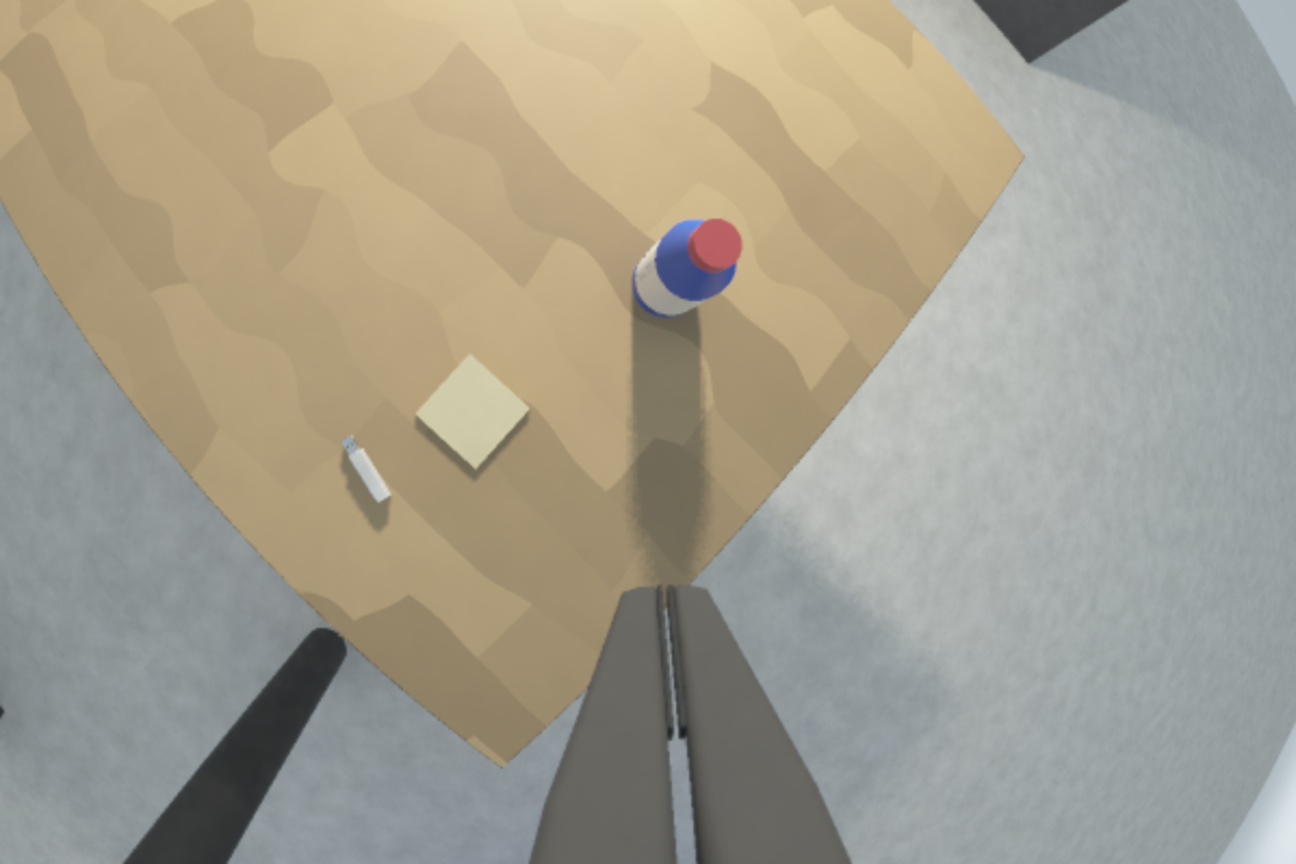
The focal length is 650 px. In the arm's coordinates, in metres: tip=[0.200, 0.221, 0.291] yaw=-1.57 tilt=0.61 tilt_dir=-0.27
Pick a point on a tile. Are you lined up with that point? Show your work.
Tile: pixel (473, 410)
Going straight down, the gripper lands at: (543, 469)
Error right in the image: about -0.049 m
Error up in the image: about 0.044 m
Image right, in the arm's axes = (cos(yaw), sin(yaw)) = (cos(-1.57), sin(-1.57)) = (0.001, -1.000)
Image up, in the arm's axes = (-sin(yaw), cos(yaw)) = (1.000, 0.001)
Move = error right * image right + error up * image up = -0.049 * (0.001, -1.000) + 0.044 * (1.000, 0.001) = (0.044, 0.049) m
Target = tip + move = (0.200, 0.221) + (0.044, 0.049) = (0.244, 0.270) m
Length of the move = sqrt(0.044^2 + 0.049^2) = 0.066 m
Lined up (within 0.02 m)? 0.066 >= 0.02, so no
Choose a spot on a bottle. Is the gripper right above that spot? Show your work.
Bottle: pixel (688, 267)
Going straight down, the gripper lands at: (543, 469)
Error right in the image: about 0.081 m
Error up in the image: about 0.125 m
Image right, in the arm's axes = (cos(yaw), sin(yaw)) = (cos(-1.57), sin(-1.57)) = (0.001, -1.000)
Image up, in the arm's axes = (-sin(yaw), cos(yaw)) = (1.000, 0.001)
Move = error right * image right + error up * image up = 0.081 * (0.001, -1.000) + 0.125 * (1.000, 0.001) = (0.125, -0.081) m
Target = tip + move = (0.200, 0.221) + (0.125, -0.081) = (0.325, 0.140) m
Length of the move = sqrt(0.125^2 + (-0.081)^2) = 0.149 m
Lined up (within 0.02 m)? 0.149 >= 0.02, so no
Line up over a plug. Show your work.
Plug: pixel (367, 470)
Going straight down, the gripper lands at: (543, 469)
Error right in the image: about -0.126 m
Error up in the image: about 0.002 m
Image right, in the arm's axes = (cos(yaw), sin(yaw)) = (cos(-1.57), sin(-1.57)) = (0.001, -1.000)
Image up, in the arm's axes = (-sin(yaw), cos(yaw)) = (1.000, 0.001)
Move = error right * image right + error up * image up = -0.126 * (0.001, -1.000) + 0.002 * (1.000, 0.001) = (0.002, 0.126) m
Target = tip + move = (0.200, 0.221) + (0.002, 0.126) = (0.202, 0.347) m
Length of the move = sqrt(0.002^2 + 0.126^2) = 0.126 m
Lined up before moving (within 0.02 m)? 0.126 >= 0.02, so no
